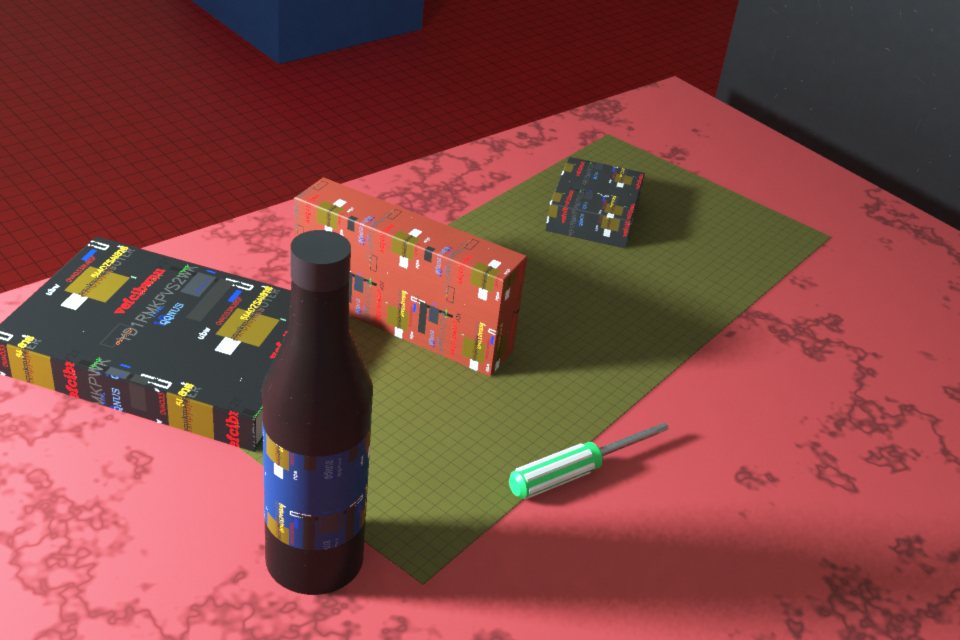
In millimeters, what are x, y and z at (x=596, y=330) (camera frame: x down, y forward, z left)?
(8, 932, -93)

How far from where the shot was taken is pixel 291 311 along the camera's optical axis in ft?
1.968

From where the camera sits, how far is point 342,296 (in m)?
0.592

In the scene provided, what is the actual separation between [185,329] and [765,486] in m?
0.422

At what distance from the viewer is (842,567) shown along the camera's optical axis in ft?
2.492

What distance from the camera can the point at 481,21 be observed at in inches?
127.56

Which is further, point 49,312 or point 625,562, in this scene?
point 49,312

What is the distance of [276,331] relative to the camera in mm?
844

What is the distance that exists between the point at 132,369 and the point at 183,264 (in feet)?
0.414

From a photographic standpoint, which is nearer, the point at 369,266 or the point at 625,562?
the point at 625,562

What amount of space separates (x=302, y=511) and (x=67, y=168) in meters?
1.981

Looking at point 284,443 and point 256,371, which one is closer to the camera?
point 284,443

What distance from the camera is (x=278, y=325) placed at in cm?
85.0

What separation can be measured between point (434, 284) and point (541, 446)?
0.141 m

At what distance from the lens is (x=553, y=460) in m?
0.782

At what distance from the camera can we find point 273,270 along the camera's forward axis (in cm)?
95.4

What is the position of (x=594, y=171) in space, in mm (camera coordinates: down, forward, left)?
(-136, 1074, -105)
